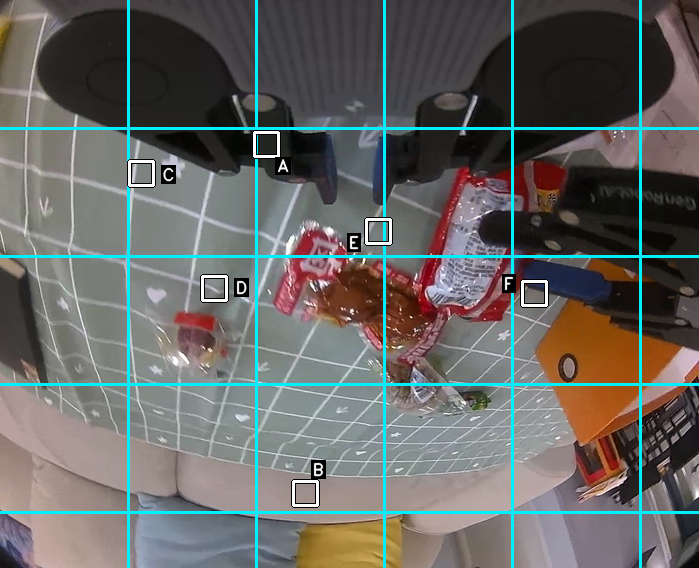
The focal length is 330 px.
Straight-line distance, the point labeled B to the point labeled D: 495 mm.
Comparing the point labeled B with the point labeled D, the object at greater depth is the point labeled B.
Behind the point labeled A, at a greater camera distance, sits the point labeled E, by 116 mm.
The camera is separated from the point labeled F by 241 mm.
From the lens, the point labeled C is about 145 mm away.
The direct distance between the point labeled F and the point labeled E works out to 151 mm.
